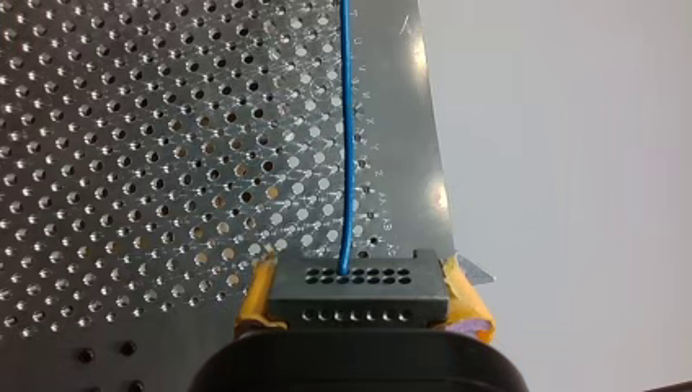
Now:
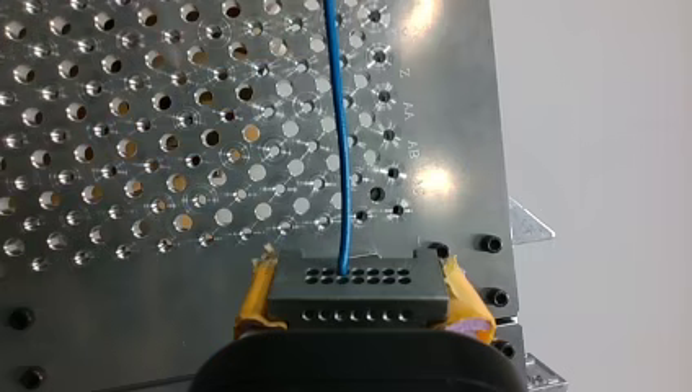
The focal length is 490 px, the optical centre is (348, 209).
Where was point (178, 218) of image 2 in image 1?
[197, 255]
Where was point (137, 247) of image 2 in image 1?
[170, 277]
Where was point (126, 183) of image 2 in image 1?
[162, 234]
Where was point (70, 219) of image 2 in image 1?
[125, 259]
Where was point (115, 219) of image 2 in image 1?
[155, 258]
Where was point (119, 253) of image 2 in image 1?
[158, 281]
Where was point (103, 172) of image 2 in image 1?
[147, 227]
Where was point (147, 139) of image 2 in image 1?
[176, 204]
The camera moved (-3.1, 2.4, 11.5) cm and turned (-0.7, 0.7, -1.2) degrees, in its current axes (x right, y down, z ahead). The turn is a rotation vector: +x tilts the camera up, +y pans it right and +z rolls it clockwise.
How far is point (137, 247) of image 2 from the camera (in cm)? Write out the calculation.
In image 1: (170, 277)
Lens distortion: small
Corrected for the turn = (170, 277) rotated by (0.7, -0.7, 1.2) degrees = (162, 267)
Disparity in x = 162 - 137 = 25 px
Pixels from centre = 162 - 348 = -186 px
Depth = (focal length * move right - pixels from centre * move ahead) / disparity = (490 * (-3.1) - (-186) * 11.5) / 25 = (-1519 - (-2139)) / 25 = 620 / 25 = 24.8 cm
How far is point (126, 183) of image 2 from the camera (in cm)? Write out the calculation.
In image 1: (162, 234)
Lens distortion: small
Corrected for the turn = (162, 234) rotated by (0.7, -0.7, 1.2) degrees = (155, 224)
Disparity in y = 224 - 183 = 41 px
Pixels from centre = 224 - 209 = 15 px
Depth = (focal length * move down - pixels from centre * move ahead) / disparity = (490 * 2.4 - 15 * 11.5) / 41 = (1176 - 172.5) / 41 = 1003.5 / 41 = 24.5 cm
